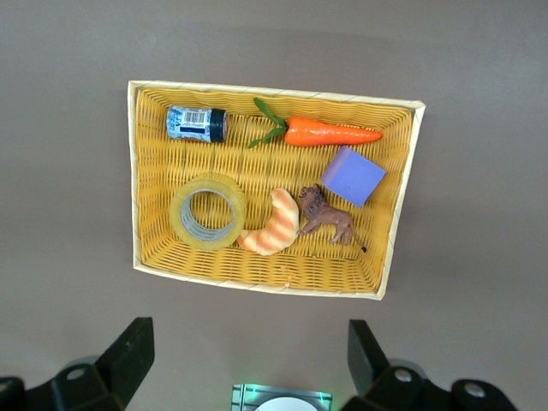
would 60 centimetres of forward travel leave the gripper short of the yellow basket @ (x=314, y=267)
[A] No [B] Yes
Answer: A
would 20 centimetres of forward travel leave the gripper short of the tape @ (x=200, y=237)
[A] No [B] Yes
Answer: B
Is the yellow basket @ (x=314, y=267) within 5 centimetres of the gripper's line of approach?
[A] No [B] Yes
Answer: A
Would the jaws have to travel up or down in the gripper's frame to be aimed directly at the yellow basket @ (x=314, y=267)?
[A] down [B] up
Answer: A
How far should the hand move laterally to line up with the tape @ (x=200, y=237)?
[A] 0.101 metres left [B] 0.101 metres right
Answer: A
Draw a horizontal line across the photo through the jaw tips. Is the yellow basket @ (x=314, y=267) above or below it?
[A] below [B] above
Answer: B
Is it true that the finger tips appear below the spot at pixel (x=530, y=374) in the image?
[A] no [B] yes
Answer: A
